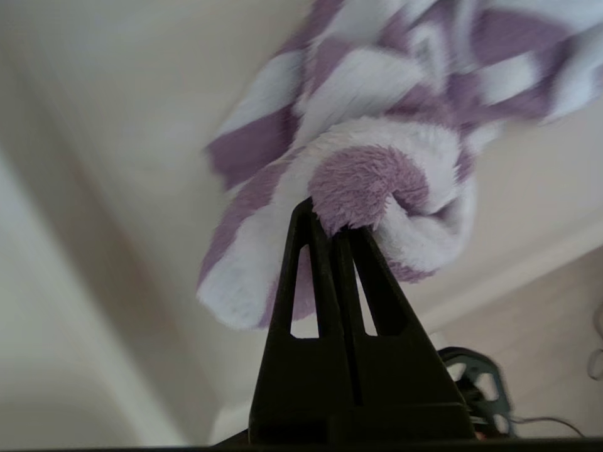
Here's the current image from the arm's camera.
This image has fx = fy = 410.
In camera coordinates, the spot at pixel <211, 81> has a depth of 8 in.
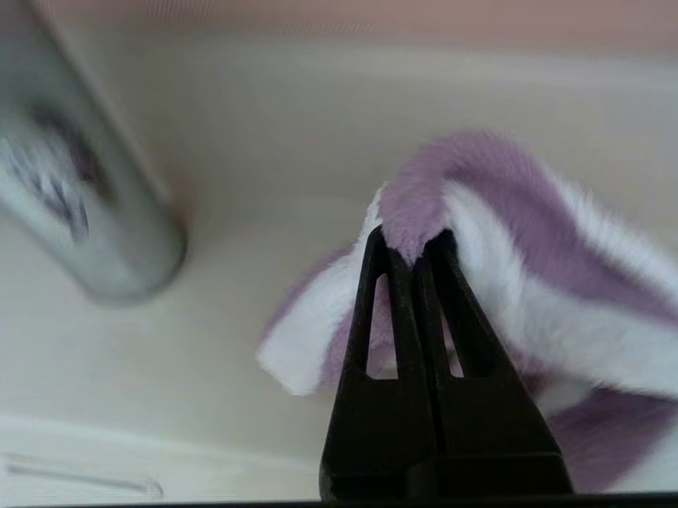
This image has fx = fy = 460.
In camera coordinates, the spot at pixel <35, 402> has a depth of 7 in.
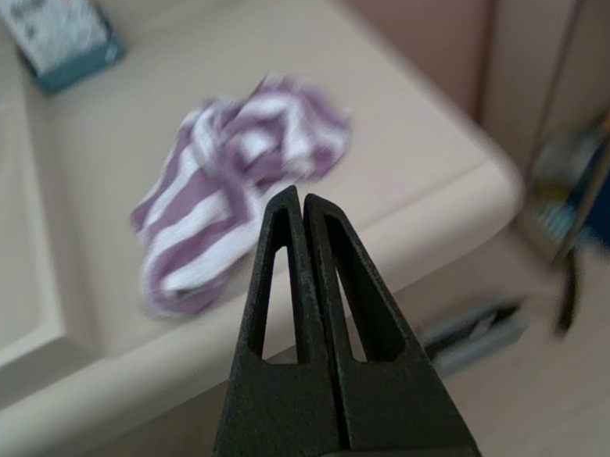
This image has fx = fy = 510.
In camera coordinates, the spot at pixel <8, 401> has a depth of 15 in.
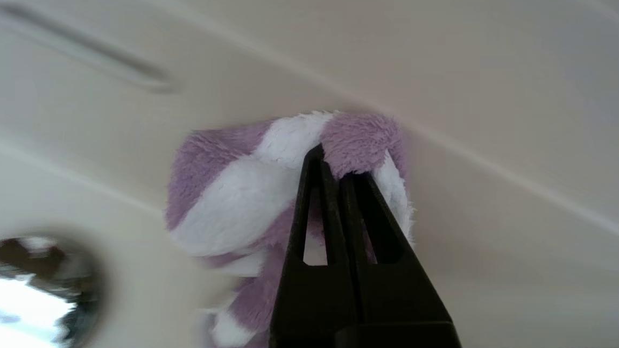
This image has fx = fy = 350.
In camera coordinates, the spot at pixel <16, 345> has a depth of 7 in.
